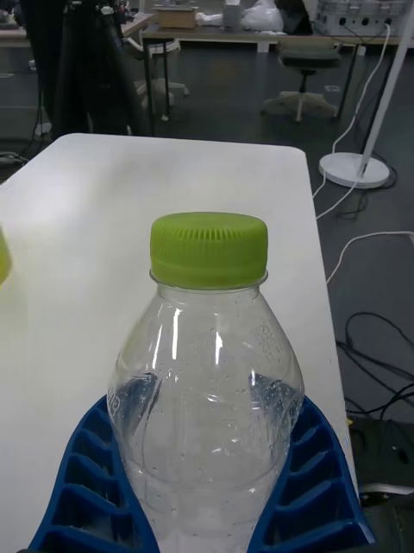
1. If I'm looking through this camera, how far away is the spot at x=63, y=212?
58.5 cm.
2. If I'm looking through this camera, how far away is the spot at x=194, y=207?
60.0 cm.
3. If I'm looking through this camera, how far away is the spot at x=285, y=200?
61.9 cm.
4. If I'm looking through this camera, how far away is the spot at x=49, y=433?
31.4 cm.
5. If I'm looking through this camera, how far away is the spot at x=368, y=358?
122.7 cm.
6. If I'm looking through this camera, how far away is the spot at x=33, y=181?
66.5 cm.
